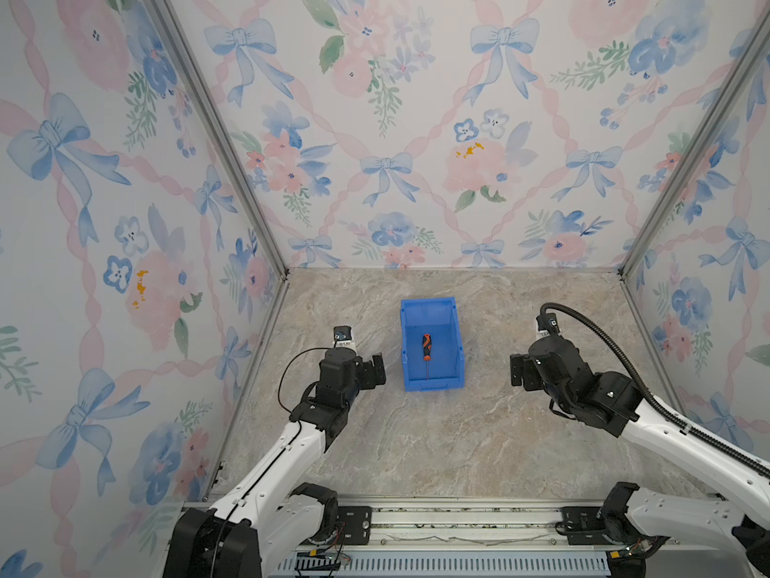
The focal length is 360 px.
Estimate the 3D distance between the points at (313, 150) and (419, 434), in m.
0.777
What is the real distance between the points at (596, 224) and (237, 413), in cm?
118.0
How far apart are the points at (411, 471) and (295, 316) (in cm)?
58.7
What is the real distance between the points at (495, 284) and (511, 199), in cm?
27.6
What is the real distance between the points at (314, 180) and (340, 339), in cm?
51.8
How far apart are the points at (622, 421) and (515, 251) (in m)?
0.788
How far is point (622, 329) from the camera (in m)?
1.076
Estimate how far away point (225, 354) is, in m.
0.942
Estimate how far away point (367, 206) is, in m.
1.070
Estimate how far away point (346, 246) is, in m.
1.185
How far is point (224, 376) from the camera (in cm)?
93.3
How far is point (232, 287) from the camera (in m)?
0.974
